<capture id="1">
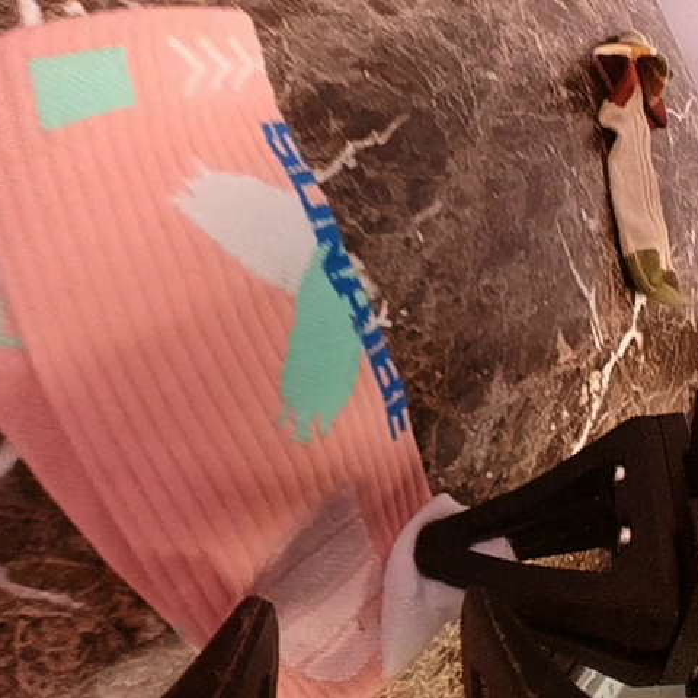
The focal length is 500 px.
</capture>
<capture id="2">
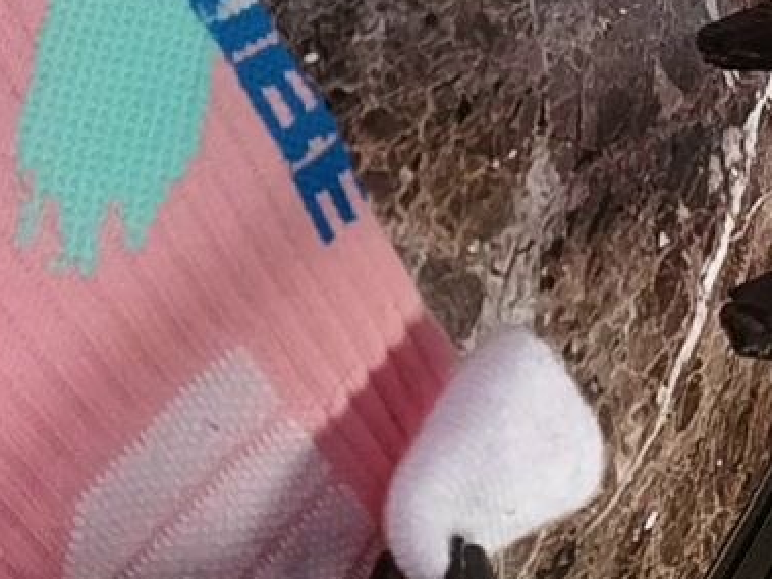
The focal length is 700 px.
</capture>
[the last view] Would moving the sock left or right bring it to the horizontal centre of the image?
left
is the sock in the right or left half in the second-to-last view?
left
